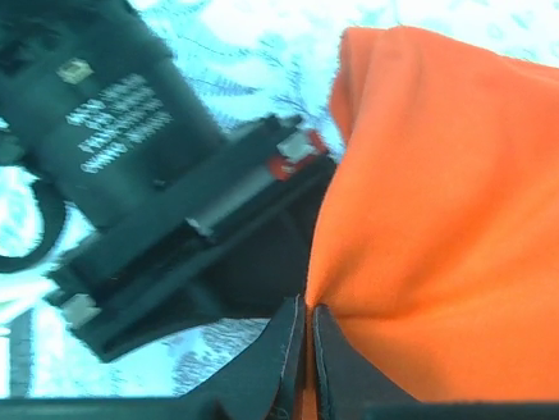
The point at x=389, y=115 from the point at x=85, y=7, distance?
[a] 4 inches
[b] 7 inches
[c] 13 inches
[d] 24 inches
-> a
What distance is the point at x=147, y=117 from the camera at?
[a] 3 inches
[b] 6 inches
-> b
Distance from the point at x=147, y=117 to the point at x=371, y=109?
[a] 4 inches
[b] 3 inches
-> b
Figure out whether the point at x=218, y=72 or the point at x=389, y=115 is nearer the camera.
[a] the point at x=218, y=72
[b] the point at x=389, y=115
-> b
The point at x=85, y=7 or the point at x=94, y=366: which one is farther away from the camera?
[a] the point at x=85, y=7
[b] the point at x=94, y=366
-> b
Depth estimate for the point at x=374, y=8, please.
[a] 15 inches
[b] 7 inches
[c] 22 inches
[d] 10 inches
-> d
